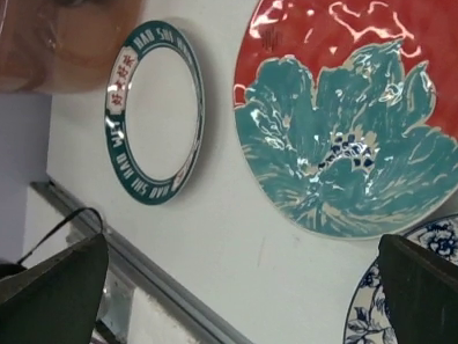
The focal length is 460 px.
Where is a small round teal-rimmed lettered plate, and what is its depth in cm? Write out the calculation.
Position in the image: (154, 102)
Opposite edges: (154, 21), (154, 204)
Span in pixels = 204 - 21 = 183 px
Actual span ≈ 19.6 cm
Distance from the camera = focal length × actual span / span in pixels = 460 × 19.6 / 183 = 49.3 cm
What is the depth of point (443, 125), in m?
0.272
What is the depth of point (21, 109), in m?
0.771
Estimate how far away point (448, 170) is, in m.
0.264
